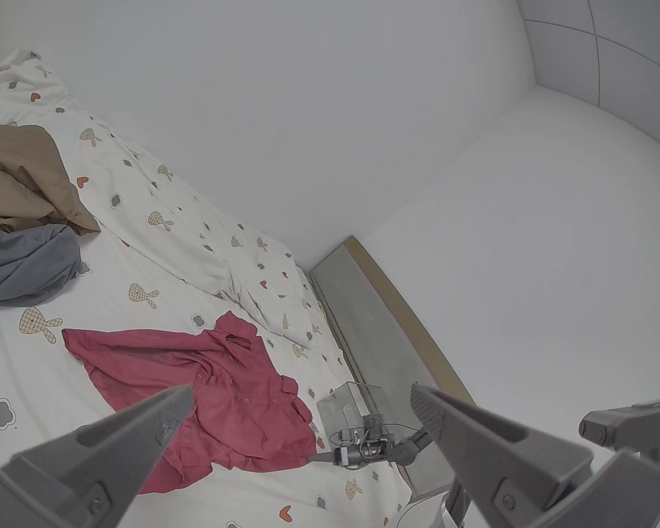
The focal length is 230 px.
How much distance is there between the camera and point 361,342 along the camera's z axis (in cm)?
123.3

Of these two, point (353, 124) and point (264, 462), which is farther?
point (353, 124)

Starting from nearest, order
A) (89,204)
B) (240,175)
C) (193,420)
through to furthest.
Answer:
1. (193,420)
2. (89,204)
3. (240,175)

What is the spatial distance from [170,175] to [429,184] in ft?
5.337

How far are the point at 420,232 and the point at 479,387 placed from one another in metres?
0.973

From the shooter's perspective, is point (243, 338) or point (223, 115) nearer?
point (243, 338)

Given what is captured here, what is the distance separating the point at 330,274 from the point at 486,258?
967mm

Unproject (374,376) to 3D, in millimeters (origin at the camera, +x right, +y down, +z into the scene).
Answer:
(234, 555, 1102)

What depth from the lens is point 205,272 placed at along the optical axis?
687mm

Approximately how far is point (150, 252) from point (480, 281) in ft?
4.824

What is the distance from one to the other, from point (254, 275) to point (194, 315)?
1.177 feet

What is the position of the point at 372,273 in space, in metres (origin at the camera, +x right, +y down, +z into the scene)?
(0.265, 0.057, 1.446)

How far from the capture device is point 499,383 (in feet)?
2.925

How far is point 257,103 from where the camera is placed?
88.2 centimetres

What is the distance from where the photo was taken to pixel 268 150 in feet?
3.414

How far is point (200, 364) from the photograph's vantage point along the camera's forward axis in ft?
1.523

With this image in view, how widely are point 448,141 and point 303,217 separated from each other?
44.37 inches

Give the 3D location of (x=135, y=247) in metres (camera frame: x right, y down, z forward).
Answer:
(-0.557, -0.054, 0.537)

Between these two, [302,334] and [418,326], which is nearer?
[302,334]

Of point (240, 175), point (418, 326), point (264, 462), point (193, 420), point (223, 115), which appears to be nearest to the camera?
point (193, 420)

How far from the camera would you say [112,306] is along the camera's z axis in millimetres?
379

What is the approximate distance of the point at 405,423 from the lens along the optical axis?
35.61 inches

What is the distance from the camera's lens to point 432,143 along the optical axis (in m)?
1.402
